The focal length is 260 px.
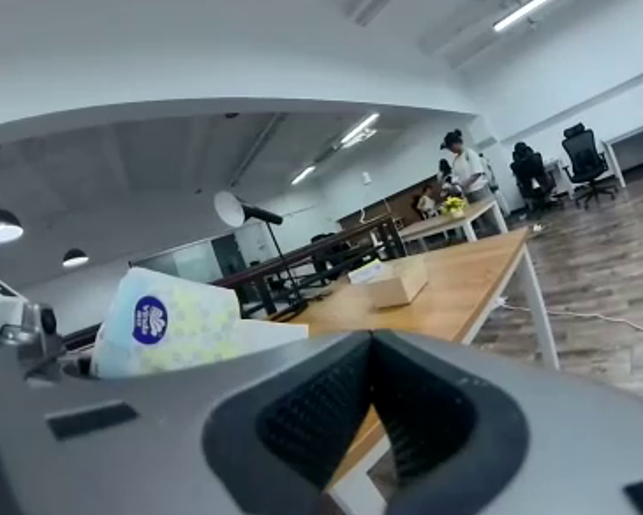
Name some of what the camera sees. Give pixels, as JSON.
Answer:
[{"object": "packet", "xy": [162, 323]}]

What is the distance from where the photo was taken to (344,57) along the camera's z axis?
7.331ft

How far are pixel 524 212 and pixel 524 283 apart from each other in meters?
4.186

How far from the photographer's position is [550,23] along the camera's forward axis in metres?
2.256

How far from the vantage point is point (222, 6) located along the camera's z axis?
157.6 centimetres

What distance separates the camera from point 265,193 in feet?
23.211

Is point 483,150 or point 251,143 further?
point 251,143

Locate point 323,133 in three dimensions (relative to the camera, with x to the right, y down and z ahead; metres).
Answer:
(-0.020, -2.824, 5.696)

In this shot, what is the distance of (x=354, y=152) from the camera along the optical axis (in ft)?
19.976

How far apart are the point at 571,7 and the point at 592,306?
4809 millimetres

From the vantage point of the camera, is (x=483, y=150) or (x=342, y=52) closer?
(x=342, y=52)

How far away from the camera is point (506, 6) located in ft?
6.762

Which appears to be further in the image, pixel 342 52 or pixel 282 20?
pixel 342 52

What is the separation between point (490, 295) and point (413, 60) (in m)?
3.882

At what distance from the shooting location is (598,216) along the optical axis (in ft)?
6.767

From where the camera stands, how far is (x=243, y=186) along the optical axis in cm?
686.3

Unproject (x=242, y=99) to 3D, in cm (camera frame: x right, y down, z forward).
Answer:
(-58.8, -106.1, 164.2)

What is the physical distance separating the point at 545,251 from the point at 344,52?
9.792 ft
